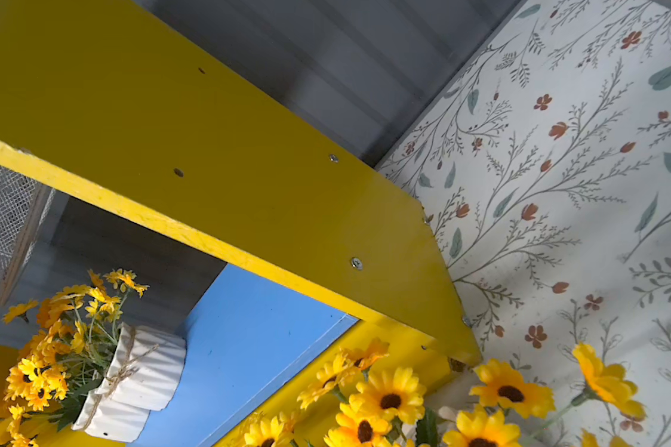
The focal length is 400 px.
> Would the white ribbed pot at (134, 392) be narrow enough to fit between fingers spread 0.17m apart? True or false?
true
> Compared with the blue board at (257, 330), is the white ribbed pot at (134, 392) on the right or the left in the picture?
left
